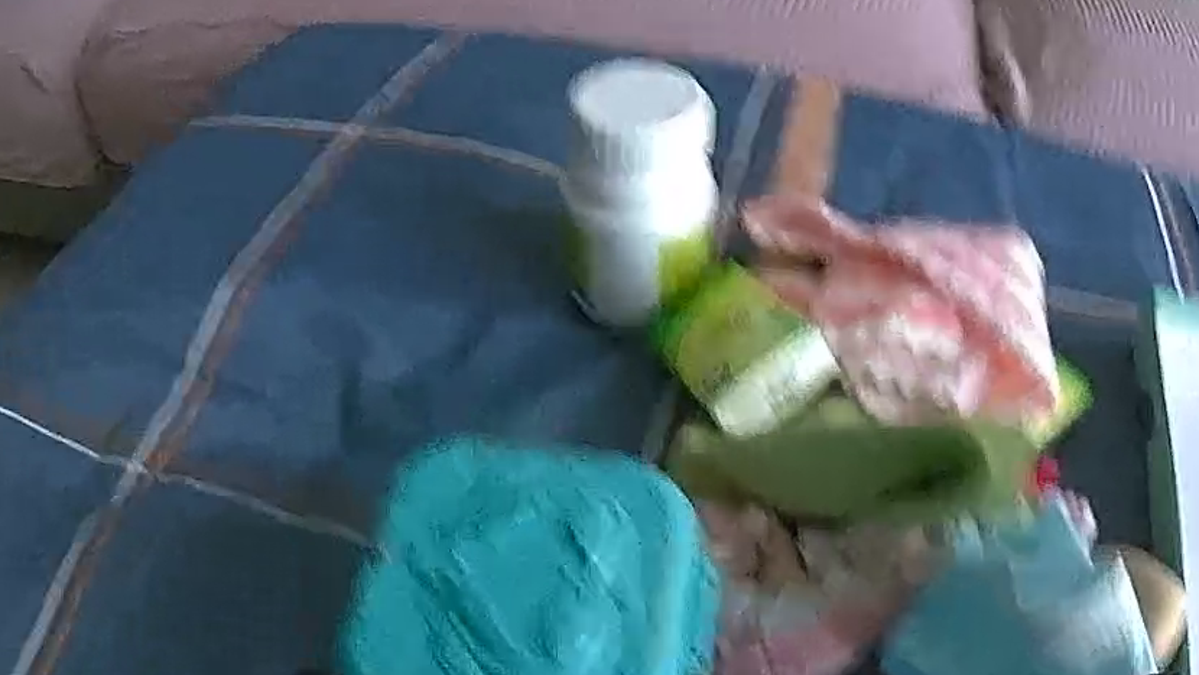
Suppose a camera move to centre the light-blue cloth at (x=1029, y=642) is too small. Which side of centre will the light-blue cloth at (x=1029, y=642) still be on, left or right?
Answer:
right
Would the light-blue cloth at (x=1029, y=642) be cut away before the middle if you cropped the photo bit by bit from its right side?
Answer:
yes
